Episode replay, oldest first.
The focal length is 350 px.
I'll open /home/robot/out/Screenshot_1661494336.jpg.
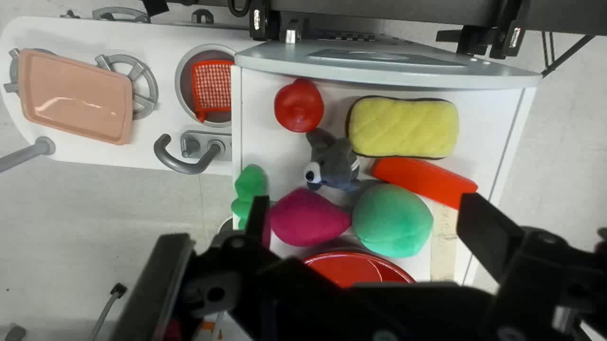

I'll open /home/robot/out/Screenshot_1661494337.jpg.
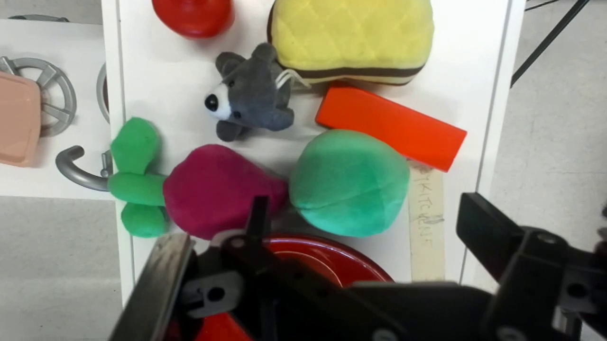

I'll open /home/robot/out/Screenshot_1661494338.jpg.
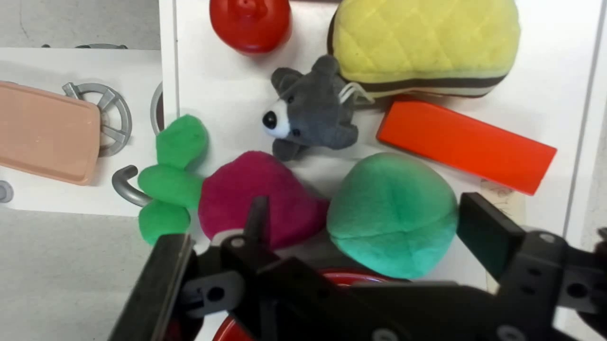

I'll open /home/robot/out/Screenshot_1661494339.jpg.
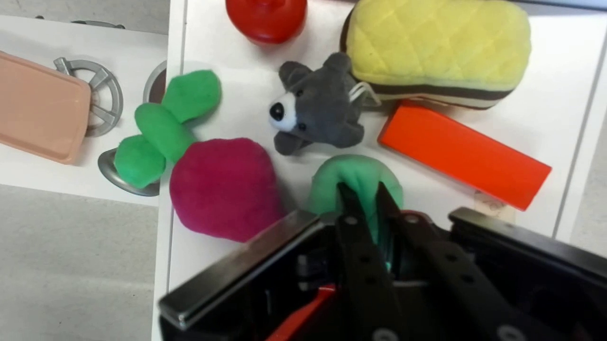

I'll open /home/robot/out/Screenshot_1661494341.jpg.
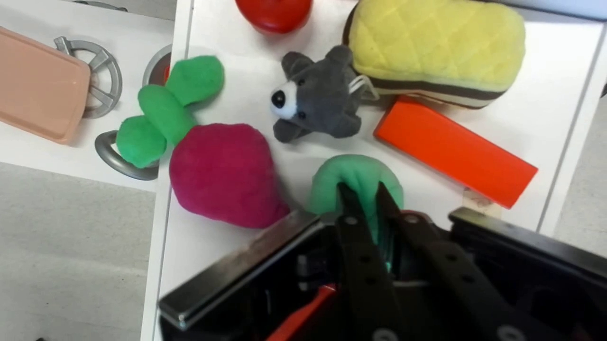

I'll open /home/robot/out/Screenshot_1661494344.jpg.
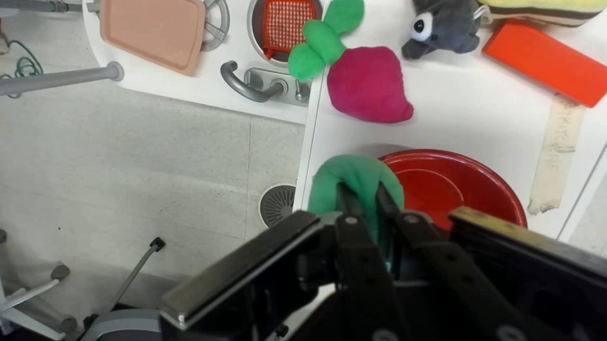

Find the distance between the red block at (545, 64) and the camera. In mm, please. 263
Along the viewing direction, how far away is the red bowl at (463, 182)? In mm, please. 314
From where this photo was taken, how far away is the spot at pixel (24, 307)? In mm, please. 1988
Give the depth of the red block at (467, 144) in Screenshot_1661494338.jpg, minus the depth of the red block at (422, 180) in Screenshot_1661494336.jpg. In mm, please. -121
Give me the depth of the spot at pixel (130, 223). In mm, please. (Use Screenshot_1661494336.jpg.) 1394
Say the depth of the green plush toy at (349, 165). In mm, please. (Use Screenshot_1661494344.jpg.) 177
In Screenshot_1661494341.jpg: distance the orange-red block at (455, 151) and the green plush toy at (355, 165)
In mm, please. 67
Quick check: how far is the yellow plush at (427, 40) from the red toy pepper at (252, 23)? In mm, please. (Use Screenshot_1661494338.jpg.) 80
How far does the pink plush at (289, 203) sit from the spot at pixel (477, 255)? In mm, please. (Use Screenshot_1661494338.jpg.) 90
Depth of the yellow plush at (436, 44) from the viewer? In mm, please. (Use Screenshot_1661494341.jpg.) 162
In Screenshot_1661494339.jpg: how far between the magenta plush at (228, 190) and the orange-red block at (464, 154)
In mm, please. 133
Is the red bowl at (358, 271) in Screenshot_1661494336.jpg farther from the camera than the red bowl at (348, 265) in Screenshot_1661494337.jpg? Yes.
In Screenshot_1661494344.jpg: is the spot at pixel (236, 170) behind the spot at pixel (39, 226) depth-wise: No.
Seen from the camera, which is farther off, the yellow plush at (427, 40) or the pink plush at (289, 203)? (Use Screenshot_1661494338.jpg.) pink plush
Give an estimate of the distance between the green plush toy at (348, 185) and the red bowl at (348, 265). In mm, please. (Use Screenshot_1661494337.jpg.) 67
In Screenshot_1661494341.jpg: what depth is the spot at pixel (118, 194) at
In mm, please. 1136
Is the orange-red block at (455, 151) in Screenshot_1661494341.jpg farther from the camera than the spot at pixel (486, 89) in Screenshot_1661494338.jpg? Yes.
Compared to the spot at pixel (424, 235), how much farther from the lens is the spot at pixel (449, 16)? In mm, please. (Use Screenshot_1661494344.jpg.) 114
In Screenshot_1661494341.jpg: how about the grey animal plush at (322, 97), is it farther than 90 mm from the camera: Yes.
